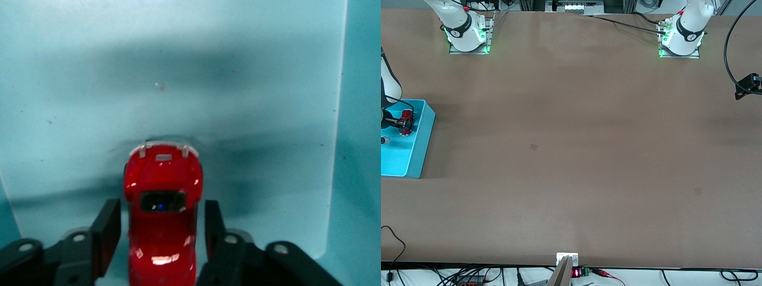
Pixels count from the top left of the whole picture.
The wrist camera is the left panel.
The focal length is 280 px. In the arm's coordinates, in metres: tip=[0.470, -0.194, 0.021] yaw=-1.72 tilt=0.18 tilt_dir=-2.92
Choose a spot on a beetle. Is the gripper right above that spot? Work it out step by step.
Beetle: pixel (162, 217)
Spot straight below the gripper: (163, 216)
Offset right in the picture ≈ -0.001 m
Offset up in the picture ≈ 0.012 m
Picture right, in the arm's axes = (cos(yaw), sin(yaw)) = (cos(-1.72), sin(-1.72)) = (-0.149, -0.989)
Picture up, in the arm's axes = (-sin(yaw), cos(yaw)) = (0.989, -0.149)
Move = offset right · picture right + offset up · picture up = -0.001 · (-0.149, -0.989) + 0.012 · (0.989, -0.149) = (0.012, -0.001) m
Target = tip + move = (0.470, -0.194) + (0.012, -0.001) = (0.482, -0.195) m
Length of the move = √(0.012² + (-0.001)²) = 0.012 m
Lined up (within 0.02 m)? 0.012 < 0.02, so yes
